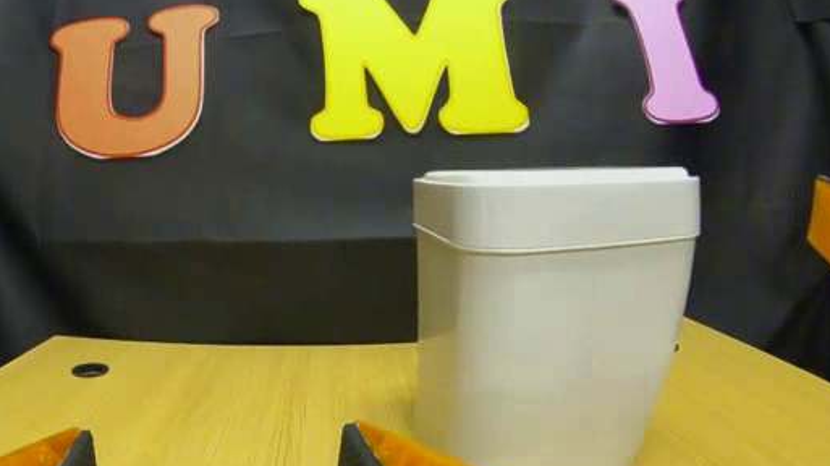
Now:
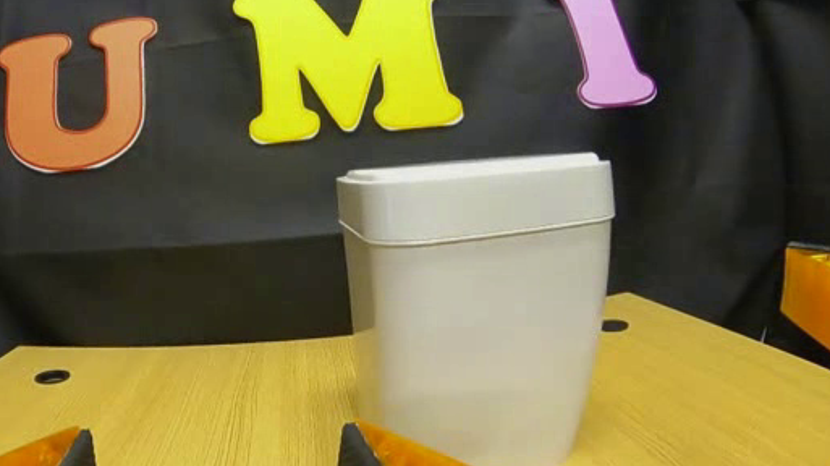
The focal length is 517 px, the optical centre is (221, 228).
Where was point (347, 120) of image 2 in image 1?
[411, 121]
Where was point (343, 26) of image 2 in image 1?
[411, 25]
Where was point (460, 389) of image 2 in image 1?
[532, 406]
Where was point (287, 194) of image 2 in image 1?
[346, 194]
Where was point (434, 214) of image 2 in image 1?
[521, 221]
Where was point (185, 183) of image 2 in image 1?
[241, 177]
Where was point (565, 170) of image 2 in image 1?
[654, 184]
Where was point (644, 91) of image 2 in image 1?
[708, 109]
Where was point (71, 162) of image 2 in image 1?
[124, 149]
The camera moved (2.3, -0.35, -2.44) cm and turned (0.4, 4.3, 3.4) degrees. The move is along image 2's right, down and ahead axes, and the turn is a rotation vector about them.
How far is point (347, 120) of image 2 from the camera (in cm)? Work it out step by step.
In image 1: (411, 121)
Lens distortion: too large to triangulate
Estimated depth: about 78.7 cm
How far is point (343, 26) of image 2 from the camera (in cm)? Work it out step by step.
In image 1: (411, 25)
Lens distortion: too large to triangulate
Estimated depth: about 78.2 cm
